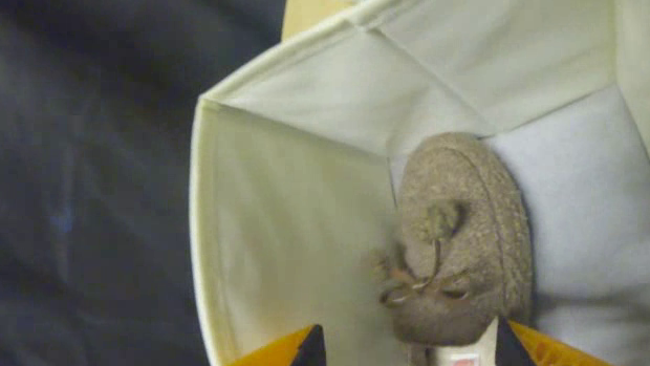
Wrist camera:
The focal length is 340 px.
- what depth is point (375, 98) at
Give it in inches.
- 7.3 inches.
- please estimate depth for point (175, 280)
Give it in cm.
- 41.0 centimetres.
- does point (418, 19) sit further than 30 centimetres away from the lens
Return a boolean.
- False
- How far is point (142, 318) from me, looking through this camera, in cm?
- 35.5 centimetres.
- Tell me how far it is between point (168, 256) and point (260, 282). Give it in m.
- 0.308 metres.
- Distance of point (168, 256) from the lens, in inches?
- 16.3 inches.
